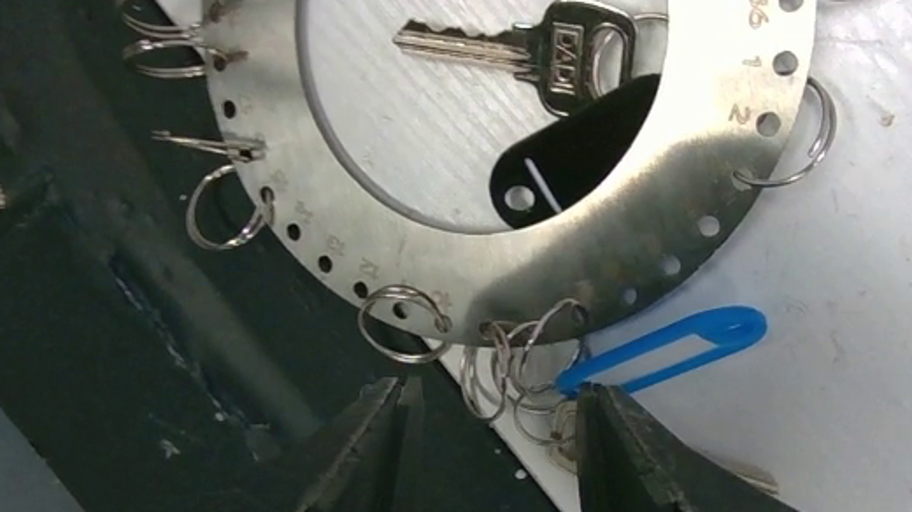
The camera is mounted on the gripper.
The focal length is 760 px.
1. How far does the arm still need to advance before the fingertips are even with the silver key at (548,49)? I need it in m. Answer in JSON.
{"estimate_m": 0.060}
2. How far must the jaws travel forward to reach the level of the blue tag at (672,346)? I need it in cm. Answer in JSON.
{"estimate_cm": 2.0}
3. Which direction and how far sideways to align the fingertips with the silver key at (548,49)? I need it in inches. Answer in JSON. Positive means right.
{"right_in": 0.4}
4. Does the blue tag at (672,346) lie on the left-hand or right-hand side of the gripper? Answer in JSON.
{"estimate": "right"}
